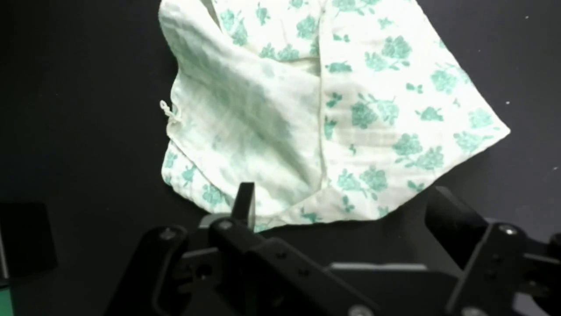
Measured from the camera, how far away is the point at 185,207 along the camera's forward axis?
0.208 meters

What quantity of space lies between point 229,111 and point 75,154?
0.379 feet

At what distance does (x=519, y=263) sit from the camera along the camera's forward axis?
9.0 cm

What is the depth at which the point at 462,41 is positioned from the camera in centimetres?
20.1

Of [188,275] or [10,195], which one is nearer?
[188,275]

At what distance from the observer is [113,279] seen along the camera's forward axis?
0.208m

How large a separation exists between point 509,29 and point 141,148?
0.246 m

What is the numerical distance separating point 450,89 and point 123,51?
8.42 inches

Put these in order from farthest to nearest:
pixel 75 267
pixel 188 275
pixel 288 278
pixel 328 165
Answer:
pixel 75 267
pixel 328 165
pixel 188 275
pixel 288 278

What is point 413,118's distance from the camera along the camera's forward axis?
174 mm

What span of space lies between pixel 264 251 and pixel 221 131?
12.0 centimetres

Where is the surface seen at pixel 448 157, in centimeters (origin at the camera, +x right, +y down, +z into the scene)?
(8.8, -0.1, 17.0)

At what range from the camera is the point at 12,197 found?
8.78 inches

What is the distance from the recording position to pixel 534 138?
0.189 meters

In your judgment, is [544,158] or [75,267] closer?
[544,158]

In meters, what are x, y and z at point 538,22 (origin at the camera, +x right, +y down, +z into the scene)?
(0.157, -0.084, 0.198)

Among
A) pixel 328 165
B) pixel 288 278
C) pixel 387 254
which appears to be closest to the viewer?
pixel 288 278

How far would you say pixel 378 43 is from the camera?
0.590ft

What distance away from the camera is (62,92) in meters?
0.229

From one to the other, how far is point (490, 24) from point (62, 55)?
291mm

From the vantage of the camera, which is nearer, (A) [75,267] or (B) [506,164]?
(B) [506,164]

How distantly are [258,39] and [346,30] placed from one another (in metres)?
0.053

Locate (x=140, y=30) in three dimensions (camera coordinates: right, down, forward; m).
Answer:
(-0.101, -0.092, 0.228)
